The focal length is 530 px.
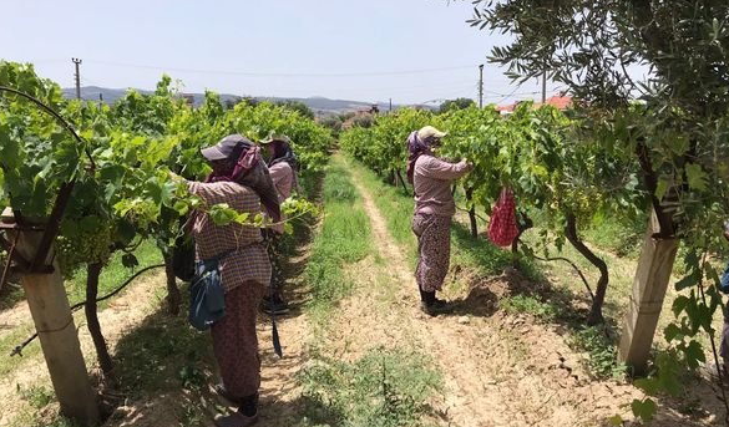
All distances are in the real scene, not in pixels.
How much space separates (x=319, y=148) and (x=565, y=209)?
2019 centimetres

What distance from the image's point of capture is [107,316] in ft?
18.7

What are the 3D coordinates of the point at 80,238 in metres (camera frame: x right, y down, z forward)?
(-1.58, 0.14, 2.99)

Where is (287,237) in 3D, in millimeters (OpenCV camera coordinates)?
(-1328, 407, 9183)

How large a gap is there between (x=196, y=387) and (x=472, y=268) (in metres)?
3.88

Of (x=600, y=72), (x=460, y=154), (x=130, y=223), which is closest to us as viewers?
(x=600, y=72)

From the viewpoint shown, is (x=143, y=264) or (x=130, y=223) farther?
(x=143, y=264)

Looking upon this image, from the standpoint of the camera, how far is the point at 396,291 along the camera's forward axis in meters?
6.53

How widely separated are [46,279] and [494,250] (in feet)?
18.9

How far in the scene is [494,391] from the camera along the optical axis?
13.8 ft

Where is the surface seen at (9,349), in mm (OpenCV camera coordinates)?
(-3364, 1287, 5106)

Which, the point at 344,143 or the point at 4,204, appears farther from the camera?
the point at 344,143

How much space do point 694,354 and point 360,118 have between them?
2292 inches

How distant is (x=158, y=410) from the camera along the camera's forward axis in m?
3.46

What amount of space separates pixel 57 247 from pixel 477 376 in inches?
128

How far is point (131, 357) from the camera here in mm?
4301

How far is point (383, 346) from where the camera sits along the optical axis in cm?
478

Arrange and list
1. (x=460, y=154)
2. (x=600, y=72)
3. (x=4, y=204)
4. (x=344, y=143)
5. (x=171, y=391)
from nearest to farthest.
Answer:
(x=600, y=72) < (x=4, y=204) < (x=171, y=391) < (x=460, y=154) < (x=344, y=143)

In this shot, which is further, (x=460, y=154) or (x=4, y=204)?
(x=460, y=154)

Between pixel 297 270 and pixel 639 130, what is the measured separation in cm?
629

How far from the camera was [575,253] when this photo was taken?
317 inches

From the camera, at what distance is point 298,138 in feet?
51.0

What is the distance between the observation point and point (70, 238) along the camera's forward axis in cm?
298
